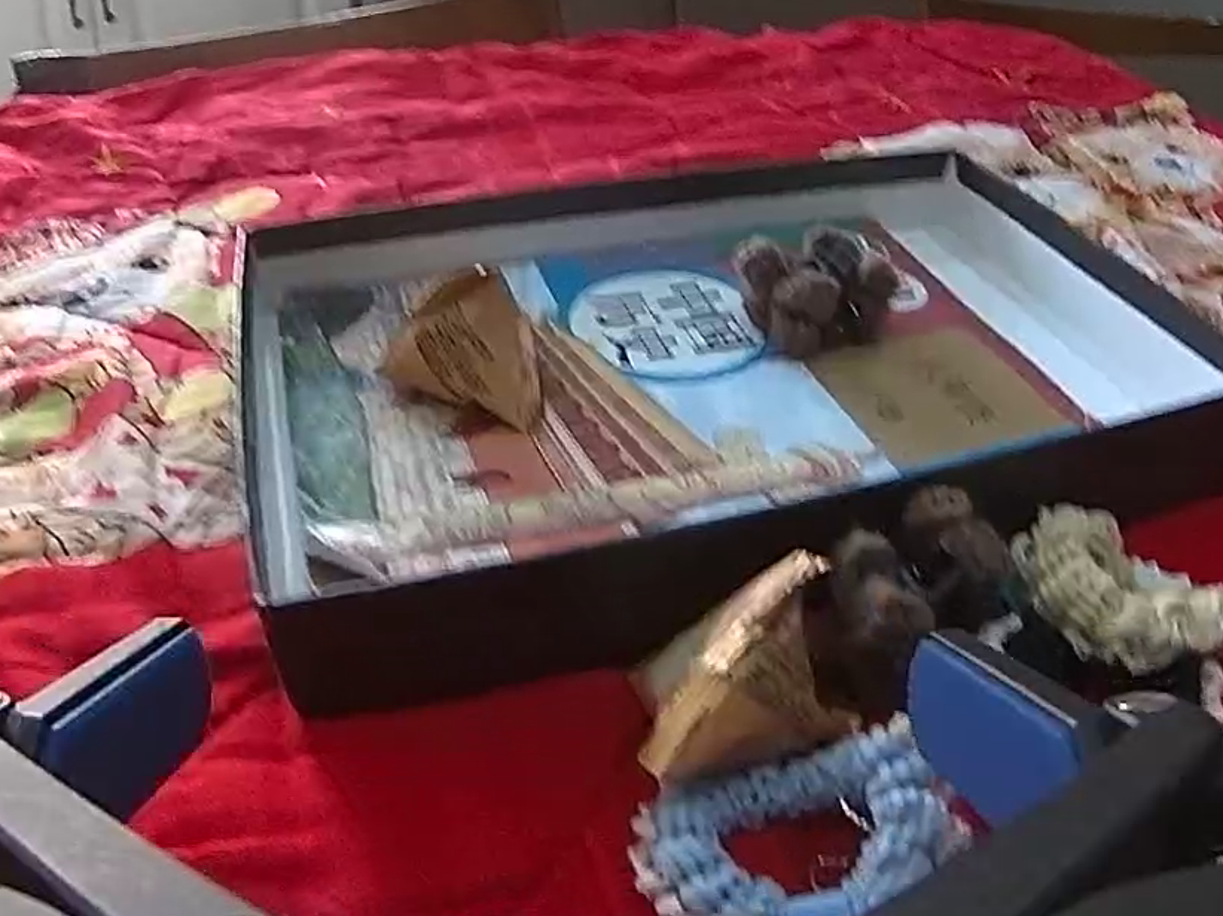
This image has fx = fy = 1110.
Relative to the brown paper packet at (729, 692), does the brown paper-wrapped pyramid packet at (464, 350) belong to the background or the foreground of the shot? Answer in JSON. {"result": "the background"}
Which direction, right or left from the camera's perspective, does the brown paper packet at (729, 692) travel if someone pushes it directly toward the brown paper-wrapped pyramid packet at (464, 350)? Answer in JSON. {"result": "left"}
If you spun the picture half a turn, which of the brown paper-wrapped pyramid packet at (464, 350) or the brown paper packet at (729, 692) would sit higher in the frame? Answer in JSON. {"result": "the brown paper packet"}
